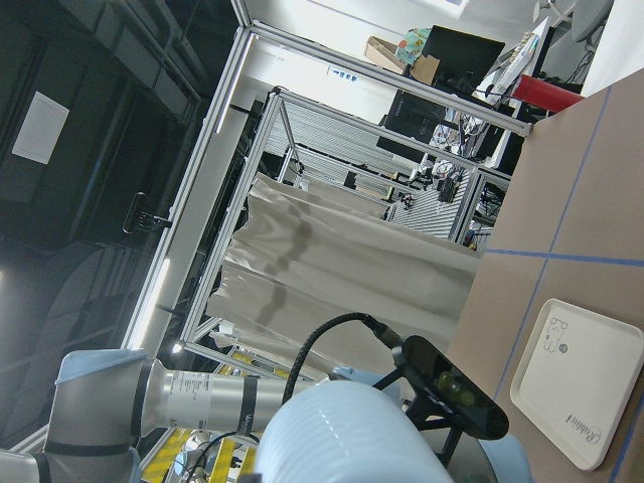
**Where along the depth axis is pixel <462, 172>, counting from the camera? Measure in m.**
about 2.17 m

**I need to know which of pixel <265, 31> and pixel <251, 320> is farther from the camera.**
pixel <251, 320>

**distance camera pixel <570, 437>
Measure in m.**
about 0.73 m

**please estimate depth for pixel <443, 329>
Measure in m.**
about 1.96 m

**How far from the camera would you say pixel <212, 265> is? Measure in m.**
about 1.98 m

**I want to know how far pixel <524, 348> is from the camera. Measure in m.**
about 0.94 m

